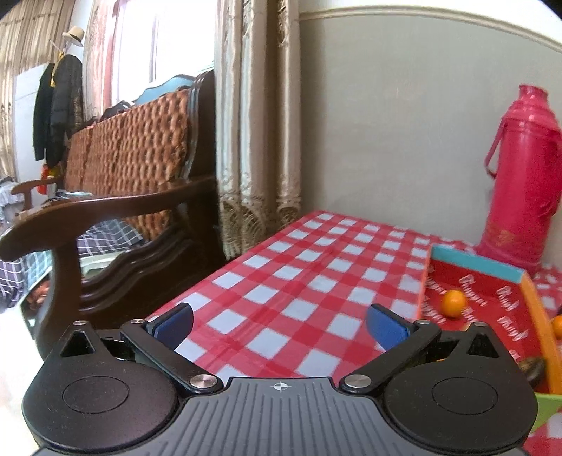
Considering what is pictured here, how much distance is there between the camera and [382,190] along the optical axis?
585mm

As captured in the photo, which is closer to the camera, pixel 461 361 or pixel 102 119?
pixel 461 361

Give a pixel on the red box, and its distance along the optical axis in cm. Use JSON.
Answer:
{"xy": [485, 298], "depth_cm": 29.4}

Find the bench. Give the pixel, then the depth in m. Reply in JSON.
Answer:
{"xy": [196, 126], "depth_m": 0.645}

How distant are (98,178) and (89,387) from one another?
1314mm

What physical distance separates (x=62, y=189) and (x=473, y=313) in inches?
89.45

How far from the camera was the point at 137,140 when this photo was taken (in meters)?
0.791

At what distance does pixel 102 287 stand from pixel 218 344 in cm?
45.1

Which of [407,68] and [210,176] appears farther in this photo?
[210,176]

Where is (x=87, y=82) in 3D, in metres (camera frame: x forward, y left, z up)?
(1.171, 1.324, 1.094)

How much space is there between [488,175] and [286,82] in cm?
50.8

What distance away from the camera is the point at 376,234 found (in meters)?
0.509

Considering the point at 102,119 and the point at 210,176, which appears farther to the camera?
the point at 102,119

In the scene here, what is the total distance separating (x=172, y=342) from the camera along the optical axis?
0.106 m

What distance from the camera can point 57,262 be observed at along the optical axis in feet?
1.248

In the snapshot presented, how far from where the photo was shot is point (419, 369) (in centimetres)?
6.1

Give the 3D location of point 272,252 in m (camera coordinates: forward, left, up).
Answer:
(0.431, 0.015, -0.016)

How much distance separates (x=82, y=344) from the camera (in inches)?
2.78

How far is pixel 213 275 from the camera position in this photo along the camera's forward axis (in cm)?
36.4
